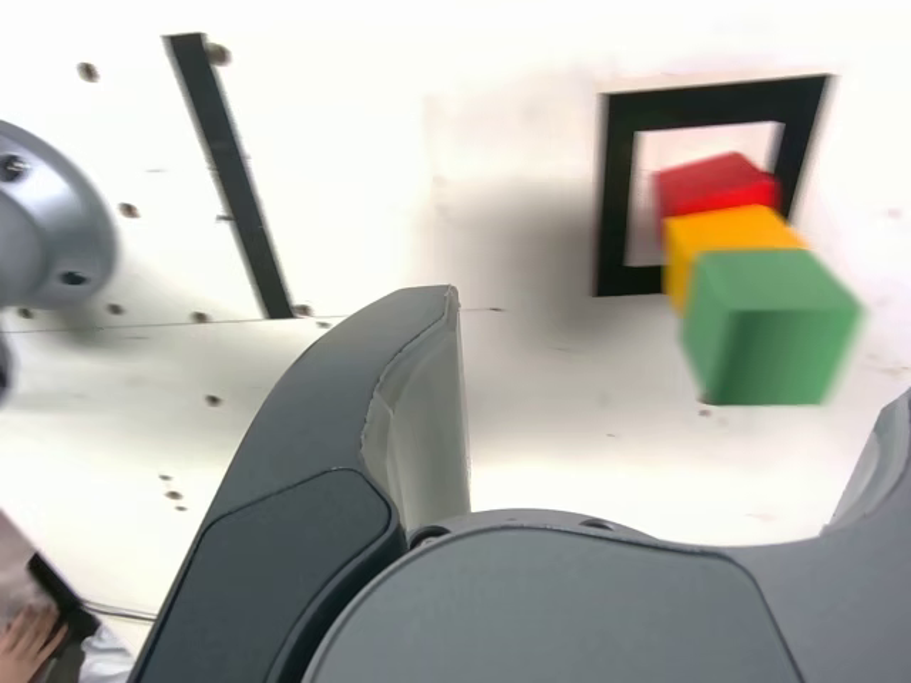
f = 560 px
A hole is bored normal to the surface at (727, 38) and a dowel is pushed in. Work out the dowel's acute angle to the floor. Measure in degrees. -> Approximately 90 deg
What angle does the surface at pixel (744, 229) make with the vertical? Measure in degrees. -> Approximately 0 deg
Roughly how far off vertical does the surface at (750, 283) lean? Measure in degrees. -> Approximately 0 deg
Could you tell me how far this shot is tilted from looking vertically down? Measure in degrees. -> Approximately 36 deg
